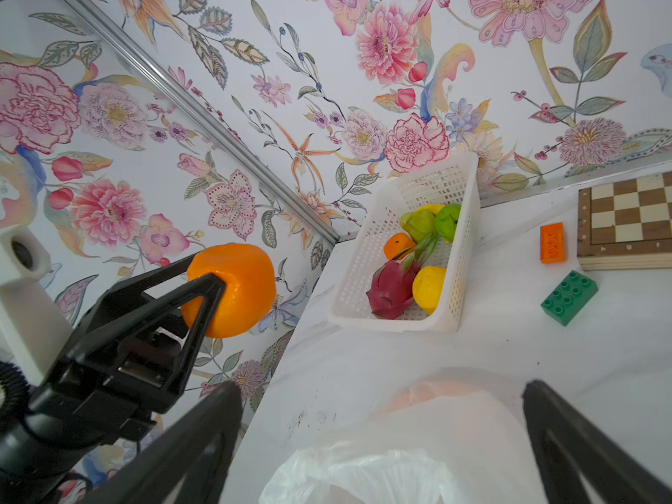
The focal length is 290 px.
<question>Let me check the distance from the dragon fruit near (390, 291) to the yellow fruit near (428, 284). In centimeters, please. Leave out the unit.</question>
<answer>7.9</answer>
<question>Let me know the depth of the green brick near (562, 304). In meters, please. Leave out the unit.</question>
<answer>0.375</answer>
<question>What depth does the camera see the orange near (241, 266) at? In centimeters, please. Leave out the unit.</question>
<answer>22.2</answer>
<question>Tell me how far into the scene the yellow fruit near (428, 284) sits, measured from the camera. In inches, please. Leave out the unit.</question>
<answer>18.2</answer>
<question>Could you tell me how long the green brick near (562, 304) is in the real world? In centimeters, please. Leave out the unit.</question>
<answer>6.7</answer>
